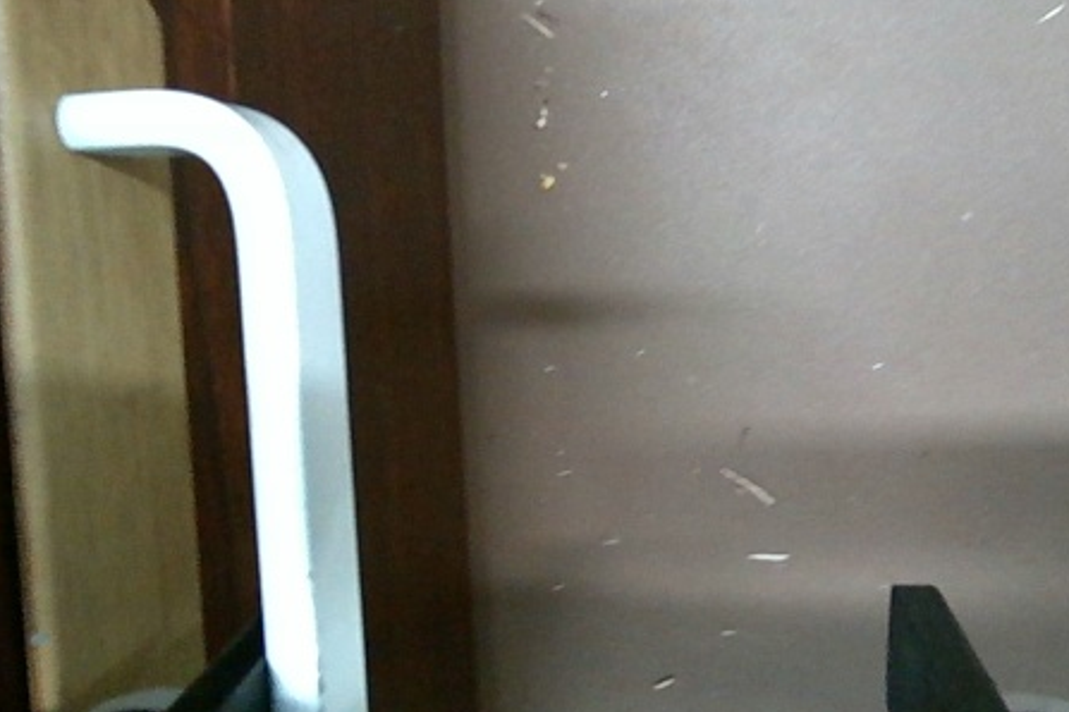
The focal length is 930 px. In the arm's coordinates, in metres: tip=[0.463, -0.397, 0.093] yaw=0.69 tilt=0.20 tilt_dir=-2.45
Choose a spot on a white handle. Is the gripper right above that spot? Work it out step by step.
White handle: at (266, 168)
Going straight down, the gripper lands at: (705, 484)
Gap right in the picture ≈ -0.035 m
Gap up in the picture ≈ 0.083 m
Picture right, in the arm's axes = (cos(yaw), sin(yaw)) = (cos(0.69), sin(0.69)) = (0.771, 0.637)
Picture up, in the arm's axes = (-sin(yaw), cos(yaw)) = (-0.637, 0.771)
Move = gap right × picture right + gap up × picture up = -0.035 × (0.771, 0.637) + 0.083 × (-0.637, 0.771) = (-0.080, 0.042) m
Goal = tip + move = (0.463, -0.397) + (-0.080, 0.042) = (0.383, -0.355) m
Length of the move = √((-0.080)² + 0.042²) = 0.090 m
Lined up (within 0.02 m)? 0.090 ≥ 0.02, so no
